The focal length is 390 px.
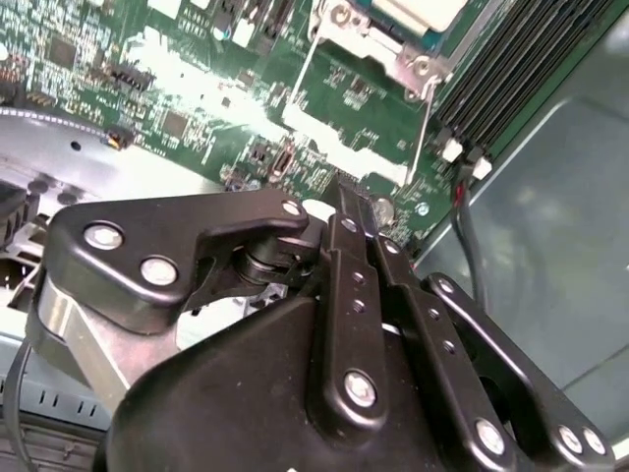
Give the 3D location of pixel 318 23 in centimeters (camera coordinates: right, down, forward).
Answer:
(0.2, -9.7, 17.8)

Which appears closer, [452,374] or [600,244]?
[452,374]

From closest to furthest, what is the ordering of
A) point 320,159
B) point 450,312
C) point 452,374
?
point 452,374, point 450,312, point 320,159

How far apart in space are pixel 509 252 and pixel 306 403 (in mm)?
153

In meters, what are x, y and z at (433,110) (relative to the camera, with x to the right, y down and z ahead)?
(0.063, -0.064, 0.202)

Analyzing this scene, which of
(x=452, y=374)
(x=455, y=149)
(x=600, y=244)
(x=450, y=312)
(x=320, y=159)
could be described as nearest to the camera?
(x=452, y=374)

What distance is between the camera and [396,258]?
0.414 feet

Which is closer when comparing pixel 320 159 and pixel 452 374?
pixel 452 374

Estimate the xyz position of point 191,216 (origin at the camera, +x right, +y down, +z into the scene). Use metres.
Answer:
(-0.028, -0.004, 0.090)

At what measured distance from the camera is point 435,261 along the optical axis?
0.766 ft

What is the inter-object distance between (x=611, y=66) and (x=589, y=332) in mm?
124

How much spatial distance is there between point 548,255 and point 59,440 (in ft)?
0.87

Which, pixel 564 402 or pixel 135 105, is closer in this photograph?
pixel 564 402

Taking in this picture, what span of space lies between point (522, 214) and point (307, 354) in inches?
6.08

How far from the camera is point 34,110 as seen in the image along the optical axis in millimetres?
206

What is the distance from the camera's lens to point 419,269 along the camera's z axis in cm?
24.6

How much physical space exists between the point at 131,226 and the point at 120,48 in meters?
0.15

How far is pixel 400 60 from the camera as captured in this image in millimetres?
182

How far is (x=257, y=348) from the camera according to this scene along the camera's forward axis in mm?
71

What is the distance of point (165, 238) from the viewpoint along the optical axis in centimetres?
7.9

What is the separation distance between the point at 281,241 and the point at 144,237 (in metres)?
0.04

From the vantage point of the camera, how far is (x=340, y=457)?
0.06 meters

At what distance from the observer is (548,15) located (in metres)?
0.18
